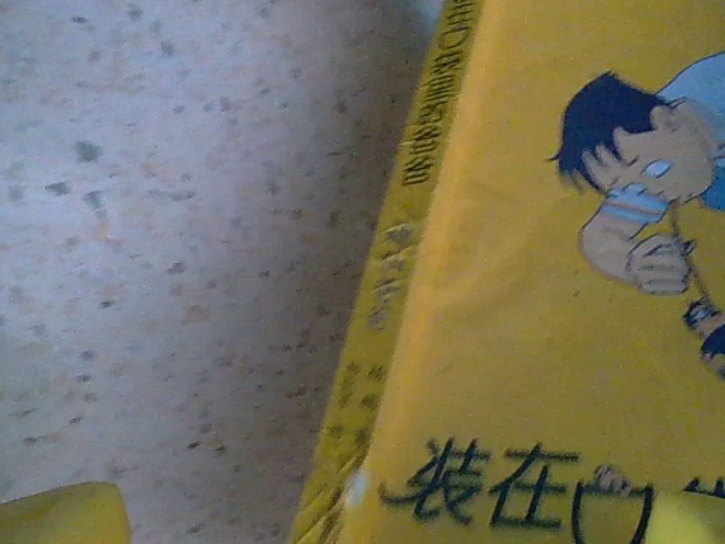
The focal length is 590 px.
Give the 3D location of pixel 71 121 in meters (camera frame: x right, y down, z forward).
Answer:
(-0.052, -0.027, 0.109)

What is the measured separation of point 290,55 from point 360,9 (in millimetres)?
35

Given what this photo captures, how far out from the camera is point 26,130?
102 millimetres

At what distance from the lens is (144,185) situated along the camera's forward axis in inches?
4.73

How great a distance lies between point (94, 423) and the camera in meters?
0.113

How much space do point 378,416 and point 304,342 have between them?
2.27 inches

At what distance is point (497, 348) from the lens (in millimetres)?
115

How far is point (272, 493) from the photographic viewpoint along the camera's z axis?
0.151 metres

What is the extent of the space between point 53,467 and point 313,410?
7.1 centimetres

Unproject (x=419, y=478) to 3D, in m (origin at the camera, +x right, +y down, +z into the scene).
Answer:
(0.010, 0.038, 0.105)

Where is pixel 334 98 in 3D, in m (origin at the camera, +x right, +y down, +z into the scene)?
(-0.008, -0.048, 0.166)

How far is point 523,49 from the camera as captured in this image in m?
0.146

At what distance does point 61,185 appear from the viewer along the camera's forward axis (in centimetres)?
10.7

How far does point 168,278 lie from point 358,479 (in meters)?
0.058

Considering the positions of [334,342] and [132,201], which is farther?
[334,342]

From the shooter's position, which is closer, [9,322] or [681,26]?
[9,322]

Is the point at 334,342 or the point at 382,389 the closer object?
the point at 382,389

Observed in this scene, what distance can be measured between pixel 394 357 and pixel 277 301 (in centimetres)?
5.0

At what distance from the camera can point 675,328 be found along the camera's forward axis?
0.370ft

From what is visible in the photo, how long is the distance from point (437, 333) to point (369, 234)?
0.070m

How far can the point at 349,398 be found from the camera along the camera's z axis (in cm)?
11.0
